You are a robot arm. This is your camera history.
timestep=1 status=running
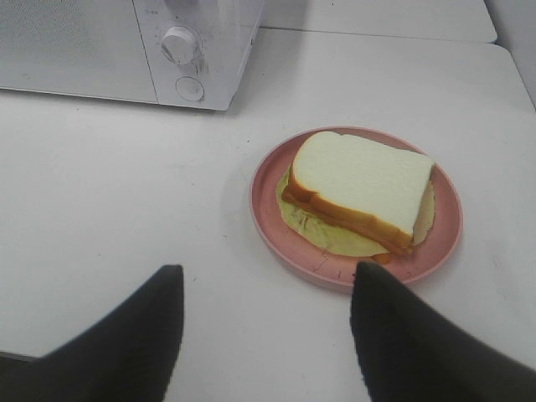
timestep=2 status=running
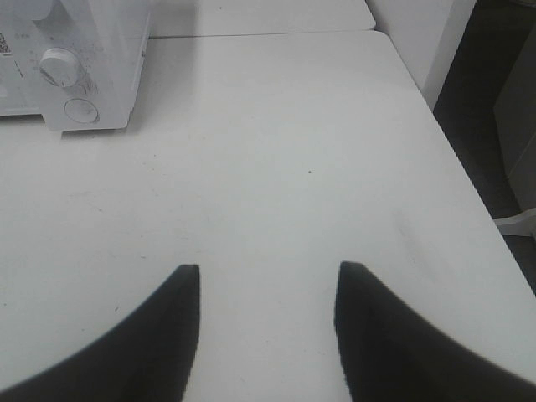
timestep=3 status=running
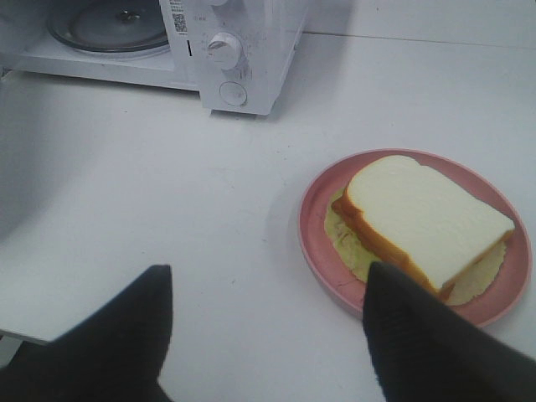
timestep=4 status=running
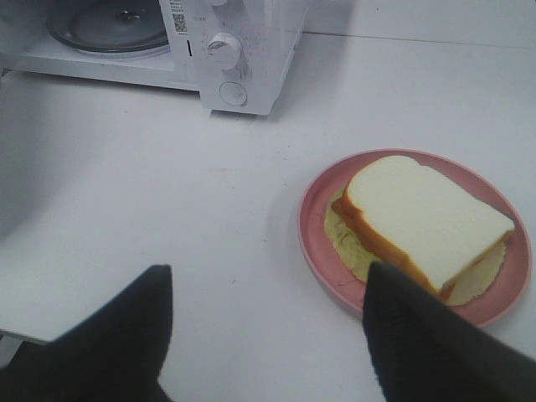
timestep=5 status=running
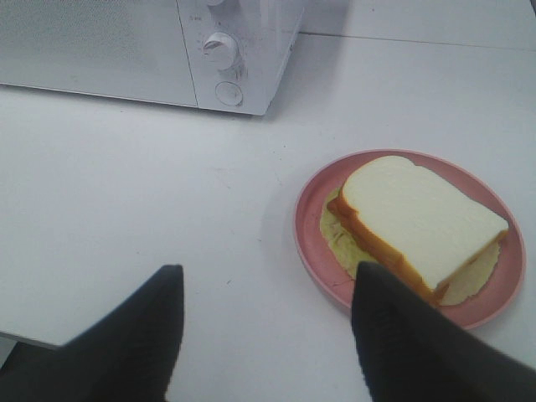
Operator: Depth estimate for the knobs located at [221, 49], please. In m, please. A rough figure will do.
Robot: 0.46
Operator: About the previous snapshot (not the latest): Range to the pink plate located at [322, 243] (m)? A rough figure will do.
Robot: 0.41
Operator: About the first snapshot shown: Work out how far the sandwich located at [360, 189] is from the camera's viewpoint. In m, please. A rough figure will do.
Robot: 0.39
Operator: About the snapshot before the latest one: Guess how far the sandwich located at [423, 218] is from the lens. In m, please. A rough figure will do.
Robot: 0.38
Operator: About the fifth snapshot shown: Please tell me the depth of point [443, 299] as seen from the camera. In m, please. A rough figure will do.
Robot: 0.36
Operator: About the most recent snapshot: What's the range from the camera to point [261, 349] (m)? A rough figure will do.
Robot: 0.36
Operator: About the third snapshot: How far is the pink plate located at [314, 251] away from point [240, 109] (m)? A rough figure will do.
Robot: 0.23
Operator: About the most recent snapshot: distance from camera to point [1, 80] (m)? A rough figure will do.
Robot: 0.60
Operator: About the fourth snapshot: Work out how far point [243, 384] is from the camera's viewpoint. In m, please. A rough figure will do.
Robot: 0.34
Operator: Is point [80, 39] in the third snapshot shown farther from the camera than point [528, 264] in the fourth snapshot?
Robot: Yep
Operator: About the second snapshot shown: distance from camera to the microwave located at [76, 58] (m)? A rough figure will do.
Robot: 0.44
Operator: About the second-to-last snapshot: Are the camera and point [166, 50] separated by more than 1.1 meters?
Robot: Nope
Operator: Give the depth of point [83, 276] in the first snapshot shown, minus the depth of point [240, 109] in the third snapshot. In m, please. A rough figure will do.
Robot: -0.15
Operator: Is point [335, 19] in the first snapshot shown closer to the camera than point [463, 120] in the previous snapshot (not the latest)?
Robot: Nope
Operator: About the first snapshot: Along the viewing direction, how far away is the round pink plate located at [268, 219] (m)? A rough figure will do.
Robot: 0.42
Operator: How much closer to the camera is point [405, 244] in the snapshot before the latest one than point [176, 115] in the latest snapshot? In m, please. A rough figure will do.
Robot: 0.21
